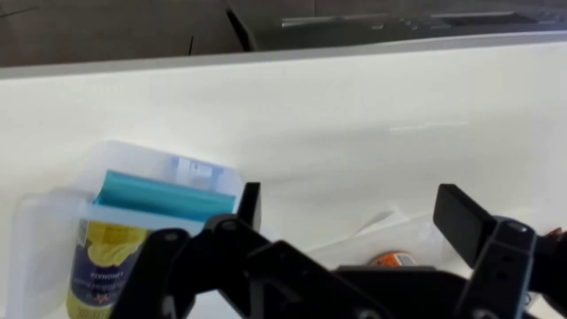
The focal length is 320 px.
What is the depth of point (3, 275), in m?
0.342
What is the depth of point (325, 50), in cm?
31.7
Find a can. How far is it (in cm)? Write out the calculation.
Position in the image: (394, 259)
Opposite edges: (371, 261), (413, 258)
Size in the image = √((413 - 371)² + (261 - 258)²) = 42 px
Physical size ≈ 5.9 cm
Distance = focal length · physical size / size in the image = 320 · 5.9 / 42 = 45.0 cm
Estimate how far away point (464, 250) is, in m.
0.133
